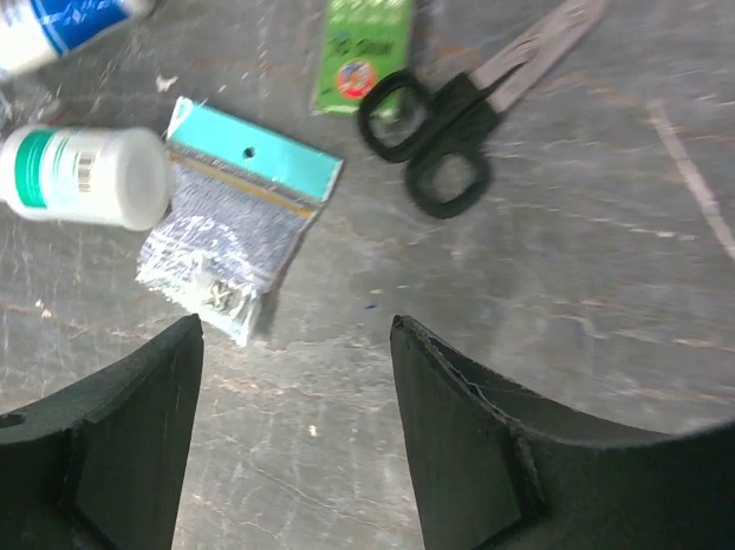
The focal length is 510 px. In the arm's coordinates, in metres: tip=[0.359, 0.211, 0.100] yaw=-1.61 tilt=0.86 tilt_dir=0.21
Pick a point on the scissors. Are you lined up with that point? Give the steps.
Scissors: pixel (468, 106)
Spot straight below the gripper: (351, 293)
Gap right in the picture ≈ 0.049 m
Gap up in the picture ≈ 0.076 m
Picture right, in the arm's axes = (cos(yaw), sin(yaw)) = (cos(-1.61), sin(-1.61)) = (-0.039, -0.999)
Picture up, in the arm's axes = (-sin(yaw), cos(yaw)) = (0.999, -0.039)
Move = gap right · picture right + gap up · picture up = 0.049 · (-0.039, -0.999) + 0.076 · (0.999, -0.039) = (0.074, -0.052) m
New position = tip + move = (0.359, 0.211) + (0.074, -0.052) = (0.433, 0.159) m
Distance to move = √(0.074² + (-0.052)²) = 0.090 m
Lined up (within 0.02 m)? 0.090 ≥ 0.02, so no
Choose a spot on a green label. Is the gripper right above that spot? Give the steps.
Green label: pixel (33, 145)
Spot straight below the gripper: (351, 293)
Gap right in the picture ≈ -0.135 m
Gap up in the picture ≈ 0.066 m
Picture right, in the arm's axes = (cos(yaw), sin(yaw)) = (cos(-1.61), sin(-1.61)) = (-0.039, -0.999)
Picture up, in the arm's axes = (-sin(yaw), cos(yaw)) = (0.999, -0.039)
Move = gap right · picture right + gap up · picture up = -0.135 · (-0.039, -0.999) + 0.066 · (0.999, -0.039) = (0.071, 0.132) m
New position = tip + move = (0.359, 0.211) + (0.071, 0.132) = (0.430, 0.343) m
Distance to move = √(0.071² + 0.132²) = 0.150 m
Lined up (within 0.02 m)? 0.150 ≥ 0.02, so no
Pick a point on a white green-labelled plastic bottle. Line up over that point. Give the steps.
White green-labelled plastic bottle: pixel (72, 175)
Spot straight below the gripper: (351, 293)
Gap right in the picture ≈ -0.111 m
Gap up in the picture ≈ 0.052 m
Picture right, in the arm's axes = (cos(yaw), sin(yaw)) = (cos(-1.61), sin(-1.61)) = (-0.039, -0.999)
Picture up, in the arm's axes = (-sin(yaw), cos(yaw)) = (0.999, -0.039)
Move = gap right · picture right + gap up · picture up = -0.111 · (-0.039, -0.999) + 0.052 · (0.999, -0.039) = (0.056, 0.109) m
New position = tip + move = (0.359, 0.211) + (0.056, 0.109) = (0.415, 0.320) m
Distance to move = √(0.056² + 0.109²) = 0.123 m
Lined up to begin with (within 0.02 m)? 0.123 ≥ 0.02, so no
